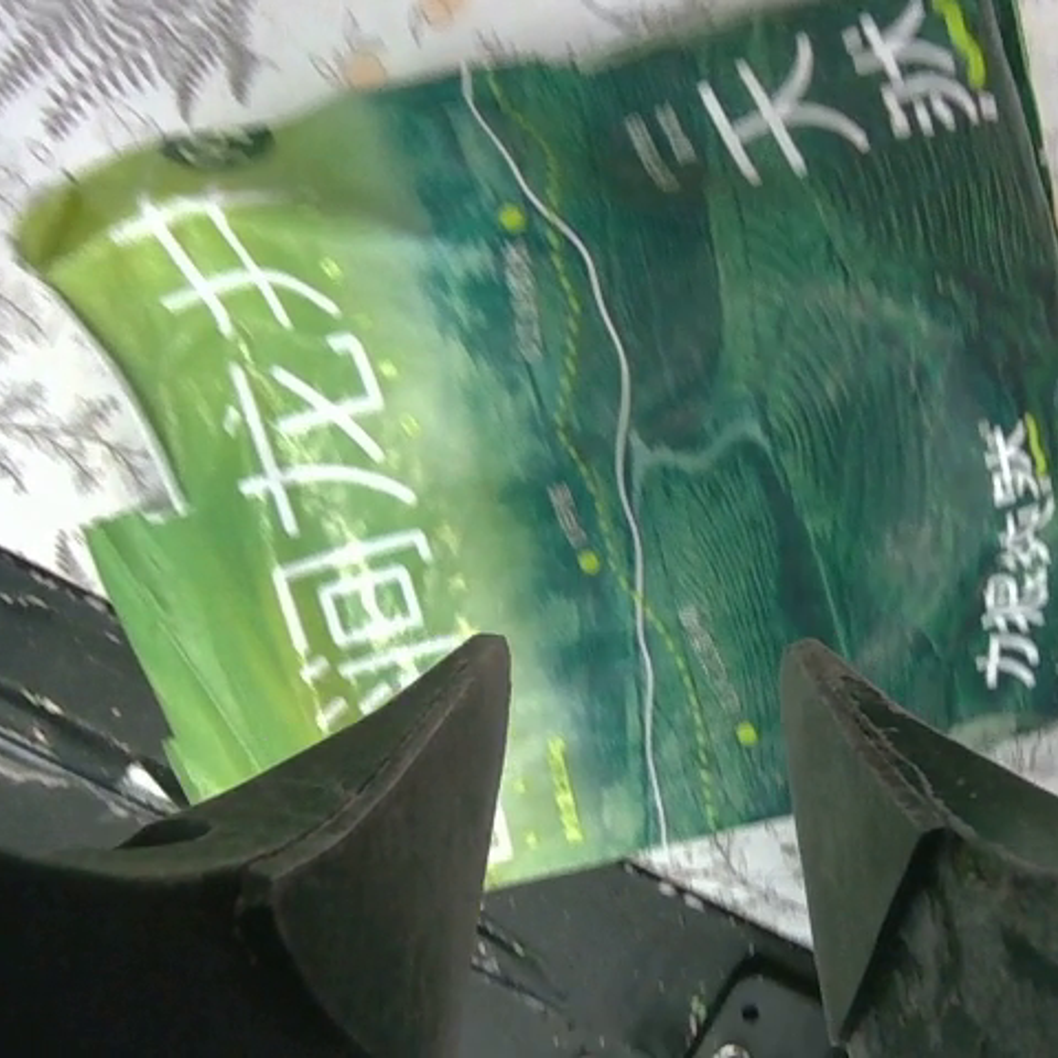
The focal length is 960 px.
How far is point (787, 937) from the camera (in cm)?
33.6
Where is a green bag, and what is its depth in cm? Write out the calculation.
Pixel: (596, 347)
Edge pixels: (502, 69), (680, 838)
Apparent size = √((680 − 502)² + (838 − 69)²) = 789 px
Physical size ≈ 19.4 cm
Distance = focal length × physical size / apparent size = 960 × 19.4 / 789 = 23.6 cm
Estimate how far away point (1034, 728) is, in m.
0.25
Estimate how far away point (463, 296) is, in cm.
21.2
